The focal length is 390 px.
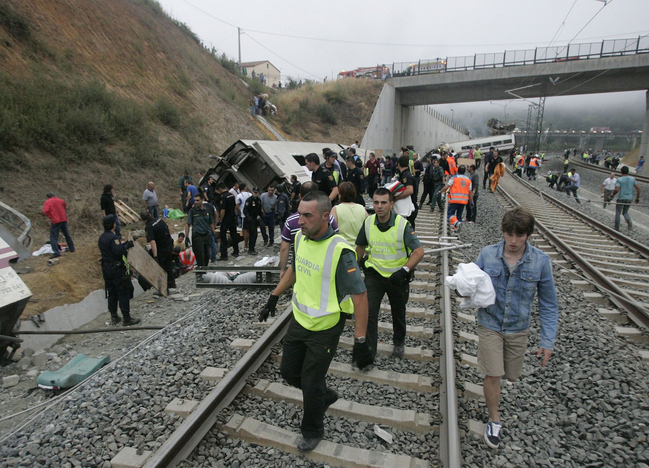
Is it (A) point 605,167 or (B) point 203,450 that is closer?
(B) point 203,450

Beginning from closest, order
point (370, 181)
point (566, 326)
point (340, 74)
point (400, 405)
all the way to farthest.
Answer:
point (400, 405) → point (566, 326) → point (370, 181) → point (340, 74)

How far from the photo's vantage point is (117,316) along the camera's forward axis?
7.52 m

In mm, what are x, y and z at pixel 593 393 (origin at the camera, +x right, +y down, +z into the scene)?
(2537, 1498, 3689)

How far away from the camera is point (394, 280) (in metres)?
3.95

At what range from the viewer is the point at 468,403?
361 cm

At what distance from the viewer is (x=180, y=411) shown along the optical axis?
3.43 m

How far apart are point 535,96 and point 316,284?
42.3 meters

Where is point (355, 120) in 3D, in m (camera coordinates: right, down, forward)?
(3.07, -11.40, 39.28)

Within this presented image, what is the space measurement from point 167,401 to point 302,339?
161cm

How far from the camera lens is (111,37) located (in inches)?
888

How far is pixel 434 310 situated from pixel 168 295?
6.02 metres

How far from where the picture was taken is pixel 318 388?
9.83 ft

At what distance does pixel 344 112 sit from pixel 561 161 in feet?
103

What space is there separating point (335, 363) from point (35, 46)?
66.8 ft

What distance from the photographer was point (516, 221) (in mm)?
2854

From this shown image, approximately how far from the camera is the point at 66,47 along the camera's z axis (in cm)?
1888

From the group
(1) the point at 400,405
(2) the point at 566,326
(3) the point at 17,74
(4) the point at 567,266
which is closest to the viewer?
(1) the point at 400,405

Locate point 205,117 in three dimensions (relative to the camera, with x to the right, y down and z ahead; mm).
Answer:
(-7421, -7280, 24391)

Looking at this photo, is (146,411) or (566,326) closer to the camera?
(146,411)

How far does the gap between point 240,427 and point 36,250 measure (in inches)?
379

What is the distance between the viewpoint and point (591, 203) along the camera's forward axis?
61.2 feet

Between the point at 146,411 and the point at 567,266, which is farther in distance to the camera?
the point at 567,266
